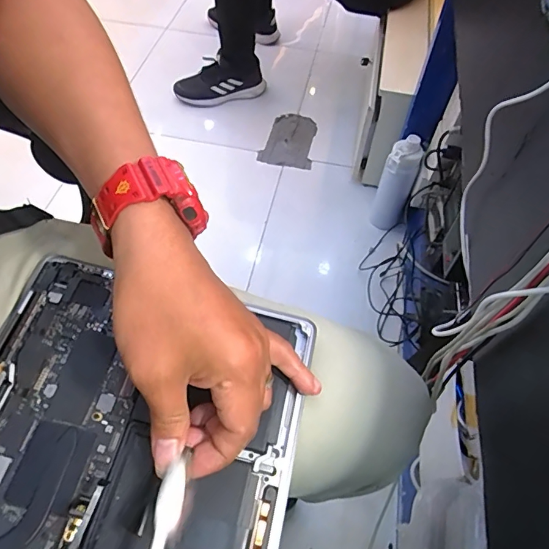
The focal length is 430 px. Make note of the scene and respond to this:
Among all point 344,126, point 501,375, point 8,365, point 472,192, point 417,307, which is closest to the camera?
point 8,365

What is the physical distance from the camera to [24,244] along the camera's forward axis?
1.155 ft

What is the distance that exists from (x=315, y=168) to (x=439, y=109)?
46.3 centimetres

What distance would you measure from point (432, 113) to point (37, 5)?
90.1 cm

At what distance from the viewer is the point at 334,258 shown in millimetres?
1255

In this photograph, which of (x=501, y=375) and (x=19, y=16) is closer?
(x=19, y=16)

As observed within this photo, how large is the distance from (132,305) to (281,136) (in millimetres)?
1290

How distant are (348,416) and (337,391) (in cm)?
2.0

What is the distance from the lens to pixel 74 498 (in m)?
0.252

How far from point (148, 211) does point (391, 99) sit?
99.7 centimetres

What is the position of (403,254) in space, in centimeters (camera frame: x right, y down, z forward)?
(30.4, -4.8, 101.6)

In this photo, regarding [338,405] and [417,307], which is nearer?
[338,405]

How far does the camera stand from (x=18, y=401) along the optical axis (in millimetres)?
274

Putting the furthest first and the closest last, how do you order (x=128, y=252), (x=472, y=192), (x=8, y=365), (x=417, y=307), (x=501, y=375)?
(x=417, y=307), (x=472, y=192), (x=501, y=375), (x=8, y=365), (x=128, y=252)

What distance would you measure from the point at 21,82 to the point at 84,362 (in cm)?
19.1

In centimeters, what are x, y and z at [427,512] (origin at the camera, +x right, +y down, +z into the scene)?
(19.2, 29.7, 54.0)

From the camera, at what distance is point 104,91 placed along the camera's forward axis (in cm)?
28.4

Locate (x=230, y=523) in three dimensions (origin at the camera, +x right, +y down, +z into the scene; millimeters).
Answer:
(-26, 147, 256)

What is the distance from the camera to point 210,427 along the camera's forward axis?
0.858ft

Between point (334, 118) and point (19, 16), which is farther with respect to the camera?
point (334, 118)

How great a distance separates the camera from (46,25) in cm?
28.3

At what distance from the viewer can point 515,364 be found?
1.047ft

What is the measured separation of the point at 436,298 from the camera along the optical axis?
907 millimetres
